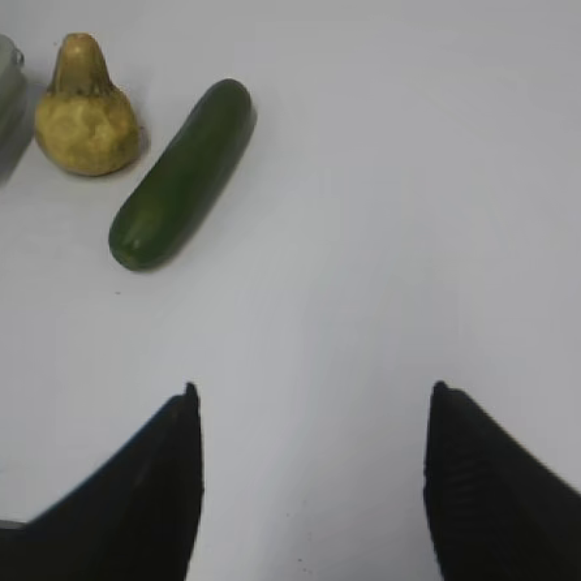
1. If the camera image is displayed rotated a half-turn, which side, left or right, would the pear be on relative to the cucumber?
right
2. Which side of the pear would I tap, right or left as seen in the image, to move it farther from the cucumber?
right
